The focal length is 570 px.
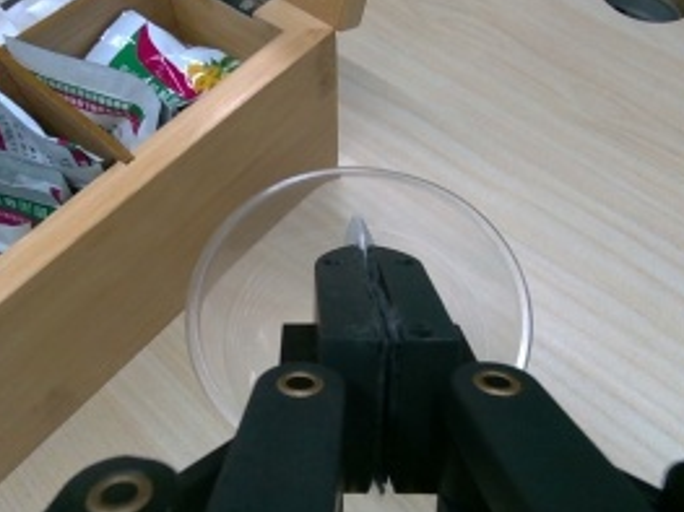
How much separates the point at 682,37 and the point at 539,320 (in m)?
0.182

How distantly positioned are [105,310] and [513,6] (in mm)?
257

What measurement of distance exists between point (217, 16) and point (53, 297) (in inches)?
4.61

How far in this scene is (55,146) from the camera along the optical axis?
16.1cm

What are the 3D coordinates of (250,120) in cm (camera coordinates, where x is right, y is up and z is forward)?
(-2.9, 4.3, 18.0)

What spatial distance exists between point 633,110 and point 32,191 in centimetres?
25.5

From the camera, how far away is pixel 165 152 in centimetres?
16.2

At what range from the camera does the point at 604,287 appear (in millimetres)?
225

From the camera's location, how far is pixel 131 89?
176 millimetres

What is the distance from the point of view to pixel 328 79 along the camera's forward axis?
20.2 cm

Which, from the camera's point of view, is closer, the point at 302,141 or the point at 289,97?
the point at 289,97

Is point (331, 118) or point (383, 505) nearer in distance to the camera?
point (383, 505)

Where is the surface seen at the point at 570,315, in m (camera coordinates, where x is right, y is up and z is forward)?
(0.086, -0.023, 0.219)

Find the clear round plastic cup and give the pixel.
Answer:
[258,284]

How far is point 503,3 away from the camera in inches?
12.00

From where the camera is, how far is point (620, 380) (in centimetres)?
20.7

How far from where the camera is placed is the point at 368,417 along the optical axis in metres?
0.082

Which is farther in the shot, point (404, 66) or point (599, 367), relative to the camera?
point (404, 66)
